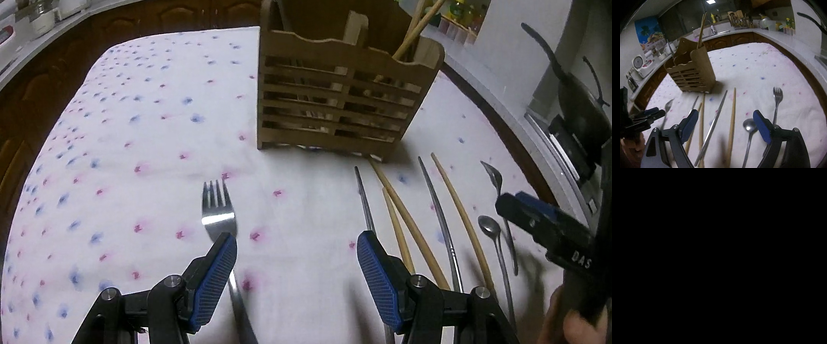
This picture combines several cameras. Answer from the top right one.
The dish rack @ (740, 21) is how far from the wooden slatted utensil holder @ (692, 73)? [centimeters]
151 centimeters
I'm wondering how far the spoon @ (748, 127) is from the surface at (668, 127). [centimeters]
24 centimeters
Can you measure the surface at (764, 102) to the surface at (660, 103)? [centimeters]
41 centimeters
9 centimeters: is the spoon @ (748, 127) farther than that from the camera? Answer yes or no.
Yes
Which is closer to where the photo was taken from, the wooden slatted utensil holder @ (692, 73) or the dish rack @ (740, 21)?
The wooden slatted utensil holder
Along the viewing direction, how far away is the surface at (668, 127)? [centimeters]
19 centimeters
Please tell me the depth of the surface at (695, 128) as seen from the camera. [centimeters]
17 centimeters
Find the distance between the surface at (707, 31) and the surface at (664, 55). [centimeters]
105 centimeters
